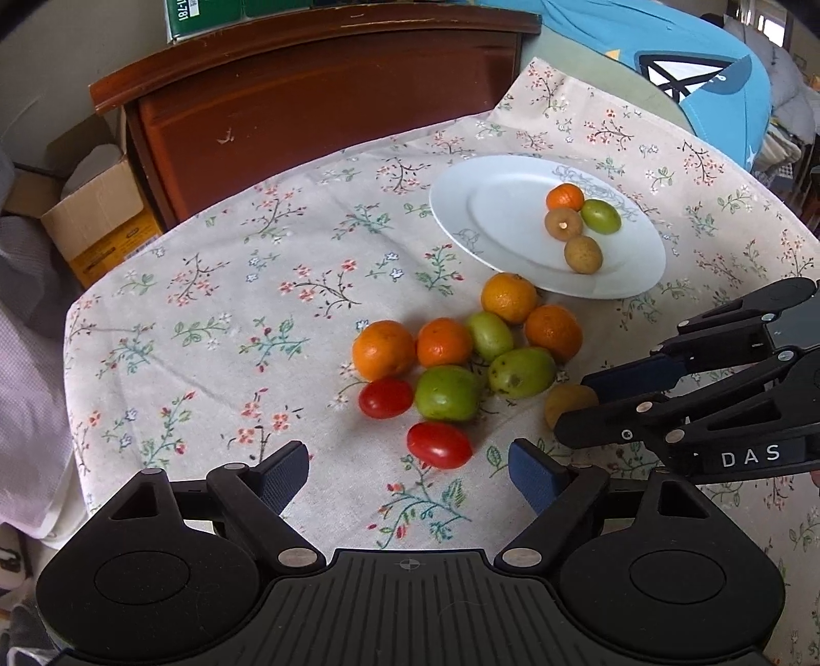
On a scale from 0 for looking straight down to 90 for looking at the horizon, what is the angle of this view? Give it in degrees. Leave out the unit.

39

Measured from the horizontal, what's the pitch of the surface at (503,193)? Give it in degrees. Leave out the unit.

4

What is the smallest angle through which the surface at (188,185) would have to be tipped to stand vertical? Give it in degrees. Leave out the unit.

0

